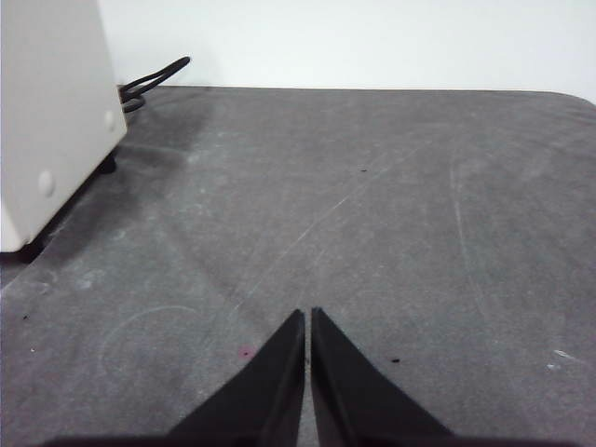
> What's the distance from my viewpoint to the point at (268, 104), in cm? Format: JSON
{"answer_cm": 62.1}
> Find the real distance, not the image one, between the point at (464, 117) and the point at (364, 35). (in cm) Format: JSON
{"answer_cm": 19.4}
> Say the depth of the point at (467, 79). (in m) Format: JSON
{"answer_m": 0.667}
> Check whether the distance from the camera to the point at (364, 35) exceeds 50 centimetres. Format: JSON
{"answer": true}
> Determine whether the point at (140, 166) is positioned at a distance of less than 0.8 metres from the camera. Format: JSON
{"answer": true}
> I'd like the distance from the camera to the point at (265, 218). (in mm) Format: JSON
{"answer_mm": 372}
